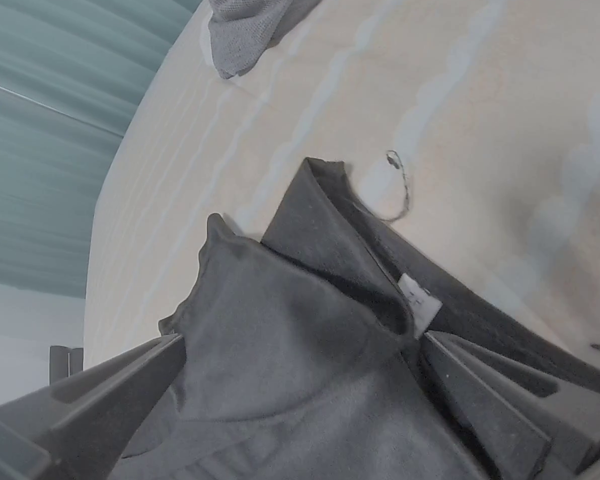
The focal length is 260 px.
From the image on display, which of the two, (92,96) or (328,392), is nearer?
(328,392)

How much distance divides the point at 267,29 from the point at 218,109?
113 mm

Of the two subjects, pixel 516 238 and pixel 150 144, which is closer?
pixel 516 238

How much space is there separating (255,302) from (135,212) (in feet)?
1.363

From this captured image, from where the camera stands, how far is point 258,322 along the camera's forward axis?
6.00 inches

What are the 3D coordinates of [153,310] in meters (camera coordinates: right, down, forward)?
(-0.179, 0.090, 0.292)

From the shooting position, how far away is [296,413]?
0.398ft

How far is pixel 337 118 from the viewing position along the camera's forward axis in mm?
153

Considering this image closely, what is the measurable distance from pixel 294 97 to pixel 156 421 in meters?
0.338

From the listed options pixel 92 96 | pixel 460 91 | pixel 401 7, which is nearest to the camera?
pixel 460 91

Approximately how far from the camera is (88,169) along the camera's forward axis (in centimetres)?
123.1

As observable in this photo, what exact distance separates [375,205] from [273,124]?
0.391ft

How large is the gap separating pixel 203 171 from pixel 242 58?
0.439 feet

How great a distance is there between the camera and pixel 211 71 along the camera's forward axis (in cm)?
33.8

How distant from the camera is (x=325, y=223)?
128 mm

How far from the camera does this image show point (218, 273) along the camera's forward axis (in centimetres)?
20.1

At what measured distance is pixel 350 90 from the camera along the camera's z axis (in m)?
0.150

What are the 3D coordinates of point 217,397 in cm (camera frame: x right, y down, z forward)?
(-5.8, 11.3, 16.8)

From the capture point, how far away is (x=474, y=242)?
94 millimetres

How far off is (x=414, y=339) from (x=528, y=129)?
0.101 meters

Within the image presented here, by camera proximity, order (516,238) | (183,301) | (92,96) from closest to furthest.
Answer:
(516,238) < (183,301) < (92,96)

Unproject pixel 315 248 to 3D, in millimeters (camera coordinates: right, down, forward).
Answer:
(8, 5, 133)

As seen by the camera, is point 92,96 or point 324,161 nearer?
point 324,161
